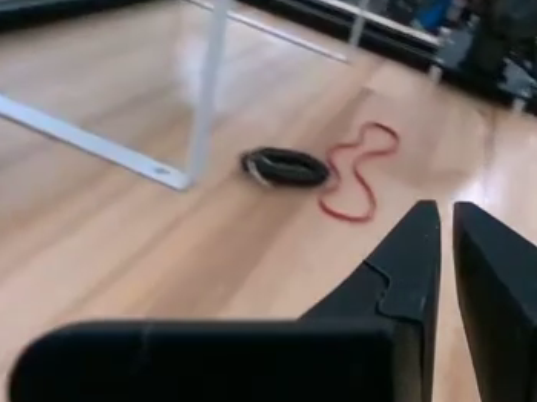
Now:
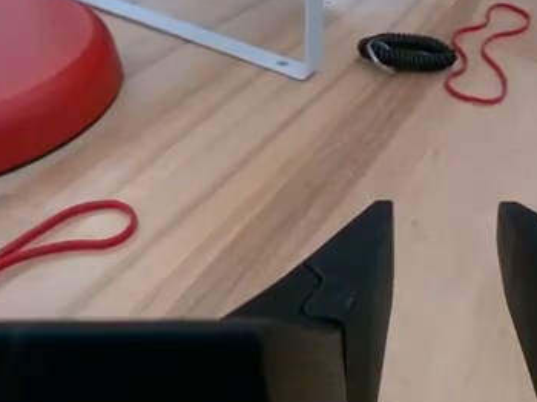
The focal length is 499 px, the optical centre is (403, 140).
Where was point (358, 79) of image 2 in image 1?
[237, 191]
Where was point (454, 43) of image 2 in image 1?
[329, 160]
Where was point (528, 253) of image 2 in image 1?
on the gripper
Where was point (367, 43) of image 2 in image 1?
[249, 157]
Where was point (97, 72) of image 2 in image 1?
out of view
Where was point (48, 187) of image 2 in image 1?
out of view
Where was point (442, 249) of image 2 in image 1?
hidden
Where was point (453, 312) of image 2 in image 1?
out of view
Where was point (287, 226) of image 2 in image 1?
hidden
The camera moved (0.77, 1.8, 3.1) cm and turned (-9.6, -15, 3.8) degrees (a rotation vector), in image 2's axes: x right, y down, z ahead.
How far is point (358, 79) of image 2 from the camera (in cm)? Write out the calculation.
Match in image 1: (237, 191)
Lens distortion: small
Corrected for the turn = (237, 191) rotated by (9.6, 15, -3.8) degrees = (375, 112)
Shift in y = 112 − 79 = 33 px
Pixels from centre = 112 − 140 = -28 px
Depth = (focal length × move down − pixels from centre × move ahead) ÷ shift = (499 × 1.8 − (-28) × 3.1) ÷ 33 = (898.2 − (-86.8)) ÷ 33 = 985 ÷ 33 = 29.8 cm
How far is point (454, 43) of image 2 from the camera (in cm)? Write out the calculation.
Match in image 1: (329, 160)
Lens distortion: small
Corrected for the turn = (329, 160) rotated by (9.6, 15, -3.8) degrees = (459, 76)
Shift in y = 76 − 43 = 33 px
Pixels from centre = 76 − 140 = -64 px
Depth = (focal length × move down − pixels from centre × move ahead) ÷ shift = (499 × 1.8 − (-64) × 3.1) ÷ 33 = (898.2 − (-198.4)) ÷ 33 = 1096.6 ÷ 33 = 33.2 cm
